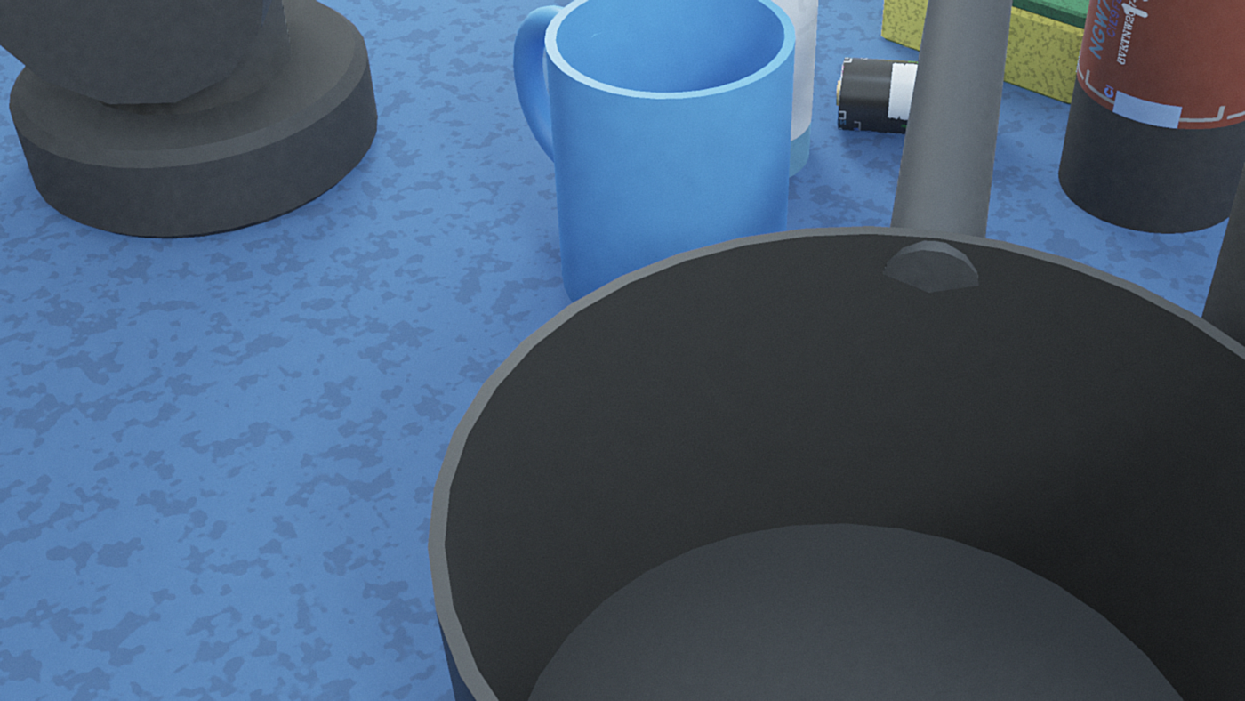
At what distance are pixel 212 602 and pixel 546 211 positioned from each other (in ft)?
0.617

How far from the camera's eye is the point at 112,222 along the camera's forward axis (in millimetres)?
498

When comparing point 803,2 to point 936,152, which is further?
point 803,2

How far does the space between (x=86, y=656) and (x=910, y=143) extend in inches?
9.36

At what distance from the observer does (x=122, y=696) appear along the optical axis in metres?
0.358

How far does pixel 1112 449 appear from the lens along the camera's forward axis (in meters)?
0.336

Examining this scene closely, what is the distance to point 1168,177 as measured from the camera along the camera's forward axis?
0.474 m

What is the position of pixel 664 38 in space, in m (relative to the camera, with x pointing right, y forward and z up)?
(0.013, 0.464, 0.097)

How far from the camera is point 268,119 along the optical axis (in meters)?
0.493

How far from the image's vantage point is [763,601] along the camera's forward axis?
369 millimetres

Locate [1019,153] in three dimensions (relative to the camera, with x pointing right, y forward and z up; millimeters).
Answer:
(141, 527, 70)

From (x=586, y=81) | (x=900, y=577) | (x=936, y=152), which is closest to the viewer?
(x=936, y=152)

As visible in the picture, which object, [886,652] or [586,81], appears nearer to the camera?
[886,652]

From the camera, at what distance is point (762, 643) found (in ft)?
1.179

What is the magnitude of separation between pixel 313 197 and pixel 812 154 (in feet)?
0.577

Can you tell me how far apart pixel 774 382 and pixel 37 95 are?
0.298 m

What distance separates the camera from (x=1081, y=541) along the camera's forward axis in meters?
0.357
